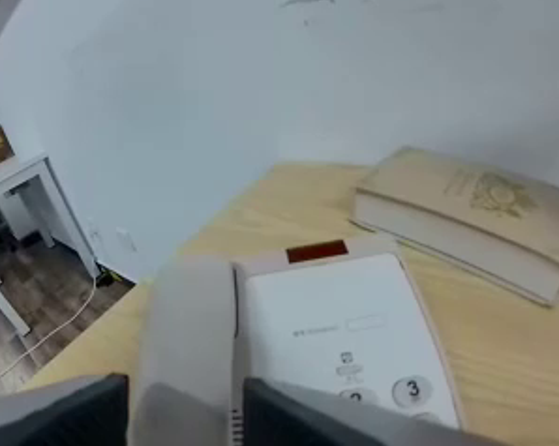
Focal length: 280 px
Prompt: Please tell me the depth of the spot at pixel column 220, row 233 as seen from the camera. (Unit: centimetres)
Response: 36 centimetres

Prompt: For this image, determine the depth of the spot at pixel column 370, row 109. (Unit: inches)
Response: 17 inches

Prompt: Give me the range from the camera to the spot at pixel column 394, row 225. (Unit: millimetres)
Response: 309 millimetres

